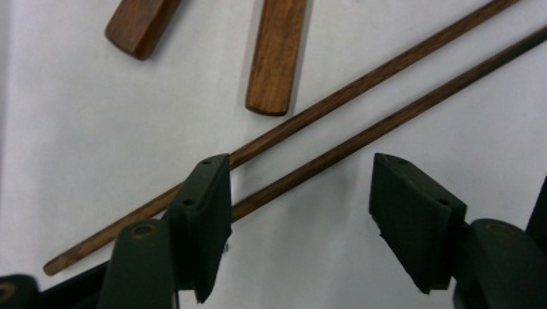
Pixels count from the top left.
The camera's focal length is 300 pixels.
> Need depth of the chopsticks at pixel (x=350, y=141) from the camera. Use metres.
roughly 0.118 m
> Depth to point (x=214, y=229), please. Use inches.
roughly 3.0 in
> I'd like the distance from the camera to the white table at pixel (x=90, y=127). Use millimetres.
roughly 124 mm
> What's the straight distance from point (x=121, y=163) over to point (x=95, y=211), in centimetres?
roughly 2.5 cm
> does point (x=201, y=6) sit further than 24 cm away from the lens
no
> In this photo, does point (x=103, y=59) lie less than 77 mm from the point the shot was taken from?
no
